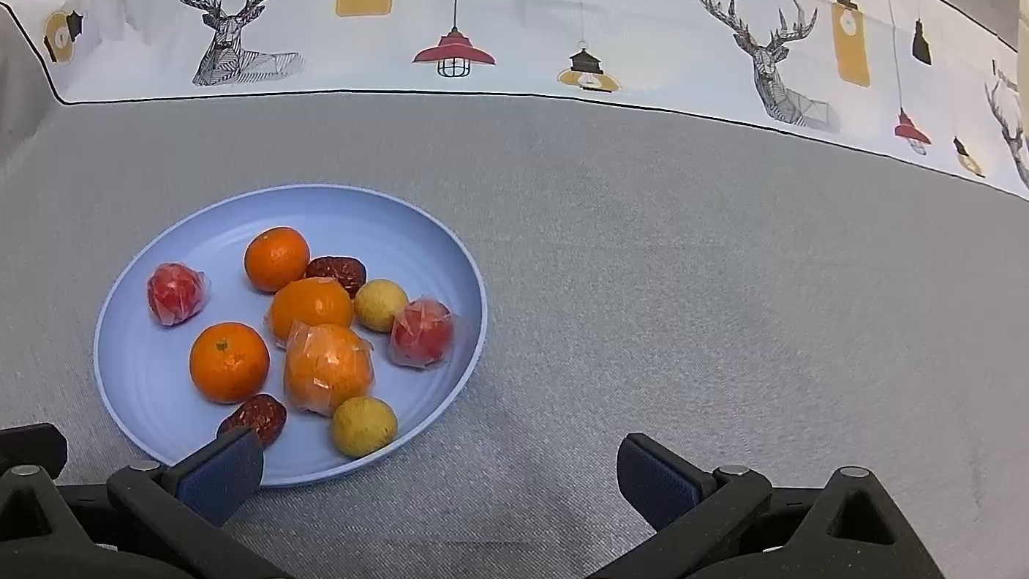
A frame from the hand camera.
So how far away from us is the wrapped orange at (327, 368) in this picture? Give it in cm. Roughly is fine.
22 cm
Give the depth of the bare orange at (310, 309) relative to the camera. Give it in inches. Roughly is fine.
10 in
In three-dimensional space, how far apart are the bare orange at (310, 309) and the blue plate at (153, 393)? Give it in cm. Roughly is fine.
9 cm
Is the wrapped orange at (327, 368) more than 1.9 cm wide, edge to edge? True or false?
true
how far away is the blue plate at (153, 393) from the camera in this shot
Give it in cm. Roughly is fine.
24 cm
